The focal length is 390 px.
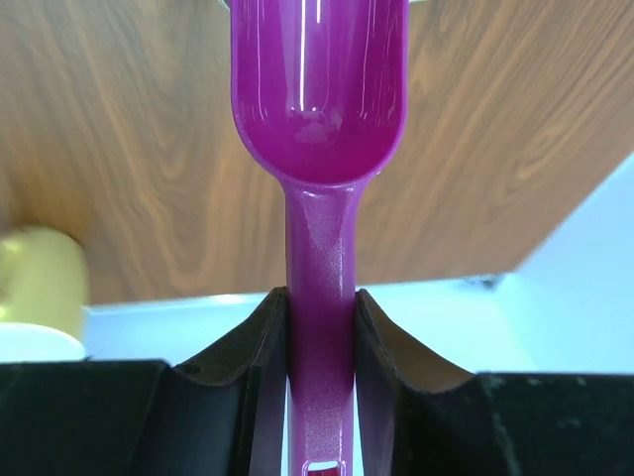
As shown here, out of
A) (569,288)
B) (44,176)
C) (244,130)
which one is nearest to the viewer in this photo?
(244,130)

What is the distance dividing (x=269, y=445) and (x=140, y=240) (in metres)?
0.341

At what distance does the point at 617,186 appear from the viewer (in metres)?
0.493

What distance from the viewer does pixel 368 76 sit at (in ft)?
0.376

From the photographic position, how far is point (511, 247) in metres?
0.583

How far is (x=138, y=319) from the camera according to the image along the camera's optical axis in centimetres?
50.0

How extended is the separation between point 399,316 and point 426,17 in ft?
1.448

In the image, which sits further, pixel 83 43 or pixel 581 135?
pixel 581 135

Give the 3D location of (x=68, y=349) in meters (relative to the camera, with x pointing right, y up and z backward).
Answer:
(-0.204, -0.084, -0.308)

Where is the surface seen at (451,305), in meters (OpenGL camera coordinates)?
(0.215, -0.105, -0.662)

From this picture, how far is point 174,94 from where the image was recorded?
276 mm

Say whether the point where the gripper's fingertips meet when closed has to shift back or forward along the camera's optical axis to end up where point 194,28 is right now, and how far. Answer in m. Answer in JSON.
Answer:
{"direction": "forward", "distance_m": 0.097}

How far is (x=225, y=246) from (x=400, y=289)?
1.055 feet

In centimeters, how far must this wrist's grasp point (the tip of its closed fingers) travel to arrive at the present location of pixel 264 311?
4.0

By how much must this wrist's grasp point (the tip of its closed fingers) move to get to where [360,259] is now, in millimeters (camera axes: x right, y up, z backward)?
(47, -1, -354)

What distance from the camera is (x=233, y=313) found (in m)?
0.538

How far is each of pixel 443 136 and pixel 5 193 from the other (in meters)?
0.377

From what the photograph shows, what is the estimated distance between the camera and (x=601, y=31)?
1.066ft

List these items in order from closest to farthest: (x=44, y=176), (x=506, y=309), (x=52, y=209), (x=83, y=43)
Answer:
(x=83, y=43), (x=44, y=176), (x=52, y=209), (x=506, y=309)

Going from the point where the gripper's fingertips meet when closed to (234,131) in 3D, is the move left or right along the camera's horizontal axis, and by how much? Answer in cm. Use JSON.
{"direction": "left", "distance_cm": 7.1}

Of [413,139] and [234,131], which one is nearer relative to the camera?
[234,131]

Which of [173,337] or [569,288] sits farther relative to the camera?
[569,288]

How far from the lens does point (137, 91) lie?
26.7cm

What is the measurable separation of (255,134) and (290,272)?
0.042 metres

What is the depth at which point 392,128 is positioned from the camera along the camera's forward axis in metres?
0.113

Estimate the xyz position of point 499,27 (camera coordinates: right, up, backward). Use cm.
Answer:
(13.6, 16.8, -29.9)

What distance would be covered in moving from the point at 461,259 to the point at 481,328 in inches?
6.06
